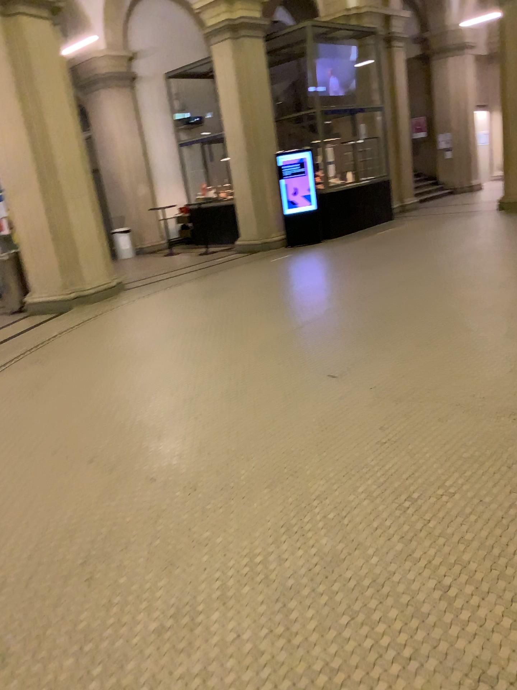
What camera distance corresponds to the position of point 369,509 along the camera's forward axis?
2.52m

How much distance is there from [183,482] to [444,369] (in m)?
1.98

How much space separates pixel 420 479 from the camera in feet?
8.79

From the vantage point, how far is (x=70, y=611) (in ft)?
7.17

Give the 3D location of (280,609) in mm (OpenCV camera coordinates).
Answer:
(81, 960, 2020)

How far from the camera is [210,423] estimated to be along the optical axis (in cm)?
369

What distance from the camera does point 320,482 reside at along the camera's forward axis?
280cm

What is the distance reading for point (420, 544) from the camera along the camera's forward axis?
87.9 inches

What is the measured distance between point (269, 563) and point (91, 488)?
4.17ft

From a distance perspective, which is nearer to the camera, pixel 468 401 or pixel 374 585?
pixel 374 585

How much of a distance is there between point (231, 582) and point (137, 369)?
118 inches

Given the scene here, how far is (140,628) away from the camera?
204cm

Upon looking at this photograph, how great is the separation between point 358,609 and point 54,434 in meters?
2.62

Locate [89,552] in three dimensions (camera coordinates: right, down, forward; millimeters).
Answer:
(-747, 953, 2533)

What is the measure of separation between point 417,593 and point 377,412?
1.54 metres

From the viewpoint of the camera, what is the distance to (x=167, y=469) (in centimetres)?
318

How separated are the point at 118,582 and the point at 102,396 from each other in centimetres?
232

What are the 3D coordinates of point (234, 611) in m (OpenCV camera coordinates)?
(-0.08, 0.98, 2.04)

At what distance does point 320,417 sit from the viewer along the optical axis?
3.51 metres
